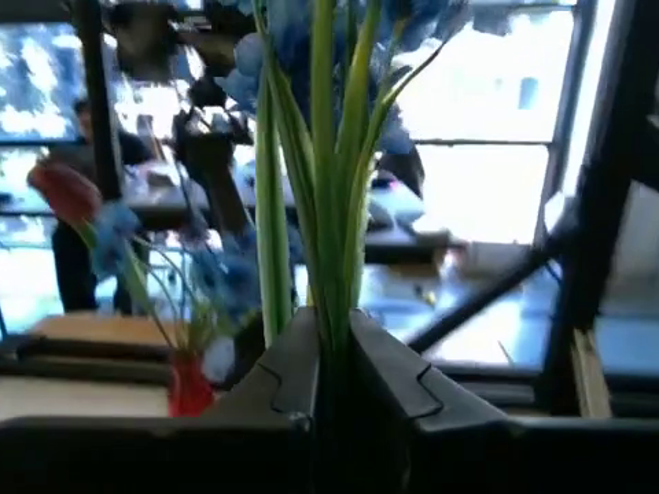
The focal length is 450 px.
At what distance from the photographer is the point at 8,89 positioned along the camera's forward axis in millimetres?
2842

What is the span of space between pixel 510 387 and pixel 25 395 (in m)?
0.593

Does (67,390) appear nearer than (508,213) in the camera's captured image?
Yes

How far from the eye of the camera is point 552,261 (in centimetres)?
47.9

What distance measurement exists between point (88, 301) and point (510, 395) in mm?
2354

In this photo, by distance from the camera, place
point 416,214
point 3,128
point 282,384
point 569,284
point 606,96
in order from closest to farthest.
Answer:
1. point 282,384
2. point 606,96
3. point 569,284
4. point 416,214
5. point 3,128

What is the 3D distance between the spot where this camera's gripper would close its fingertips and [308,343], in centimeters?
2.7

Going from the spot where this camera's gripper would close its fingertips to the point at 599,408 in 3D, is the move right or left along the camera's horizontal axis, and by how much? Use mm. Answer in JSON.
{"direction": "right", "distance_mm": 270}

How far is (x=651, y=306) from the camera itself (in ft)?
9.016

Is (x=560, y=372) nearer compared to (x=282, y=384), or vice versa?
(x=282, y=384)

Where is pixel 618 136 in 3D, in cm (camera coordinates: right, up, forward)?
(26.4, 10.2, 43.0)

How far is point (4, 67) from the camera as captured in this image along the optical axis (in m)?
2.804

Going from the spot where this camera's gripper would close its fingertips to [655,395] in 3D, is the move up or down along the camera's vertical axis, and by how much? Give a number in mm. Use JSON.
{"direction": "down", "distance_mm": 153}

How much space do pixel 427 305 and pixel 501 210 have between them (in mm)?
1104

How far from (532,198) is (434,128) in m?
0.845

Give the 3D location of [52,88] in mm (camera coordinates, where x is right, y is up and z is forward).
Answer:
(-1887, 1083, 2870)

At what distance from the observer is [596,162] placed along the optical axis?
440 millimetres

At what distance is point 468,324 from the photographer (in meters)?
0.499

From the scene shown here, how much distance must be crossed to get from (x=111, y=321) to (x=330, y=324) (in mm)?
684

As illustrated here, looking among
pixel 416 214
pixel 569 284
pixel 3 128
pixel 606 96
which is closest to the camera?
pixel 606 96

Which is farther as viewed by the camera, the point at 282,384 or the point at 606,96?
the point at 606,96

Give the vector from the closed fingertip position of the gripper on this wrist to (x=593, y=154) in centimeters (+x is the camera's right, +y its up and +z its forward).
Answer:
(24.7, 10.8, 33.0)

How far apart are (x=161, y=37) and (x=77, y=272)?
2295 mm

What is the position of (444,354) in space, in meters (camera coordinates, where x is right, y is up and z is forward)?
(0.153, -0.146, 0.614)

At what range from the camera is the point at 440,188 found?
329.2 cm

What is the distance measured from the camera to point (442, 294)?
2787 mm

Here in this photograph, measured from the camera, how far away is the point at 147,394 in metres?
0.530
